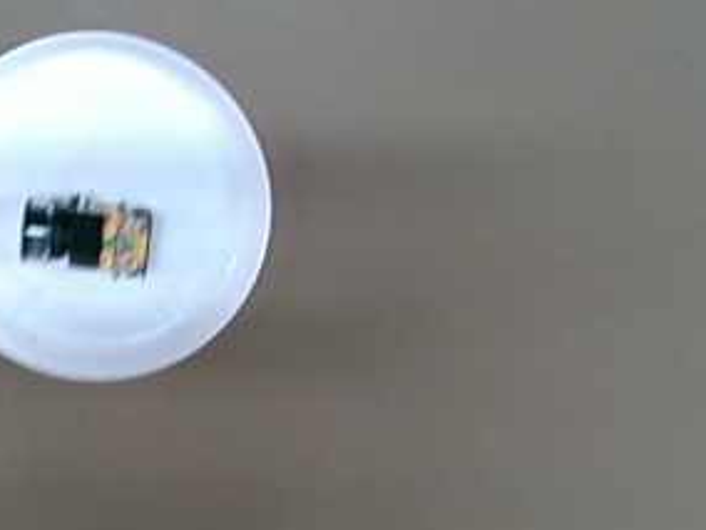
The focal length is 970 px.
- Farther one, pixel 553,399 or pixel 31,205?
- pixel 553,399
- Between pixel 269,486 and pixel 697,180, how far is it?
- ~29.1 centimetres
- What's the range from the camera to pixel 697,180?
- ~56.4 centimetres
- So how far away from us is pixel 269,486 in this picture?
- ~55.8 centimetres
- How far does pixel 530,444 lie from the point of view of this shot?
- ~58.1 centimetres
